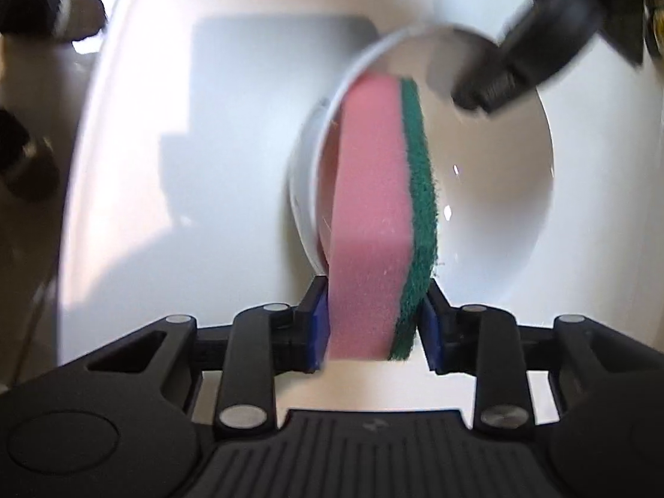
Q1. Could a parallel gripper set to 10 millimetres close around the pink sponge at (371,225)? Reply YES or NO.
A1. NO.

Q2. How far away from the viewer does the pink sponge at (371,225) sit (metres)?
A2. About 0.119 metres.

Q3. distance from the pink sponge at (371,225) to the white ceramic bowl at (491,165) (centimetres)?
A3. About 12.7 centimetres.

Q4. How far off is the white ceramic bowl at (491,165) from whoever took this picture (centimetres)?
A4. About 22.5 centimetres.

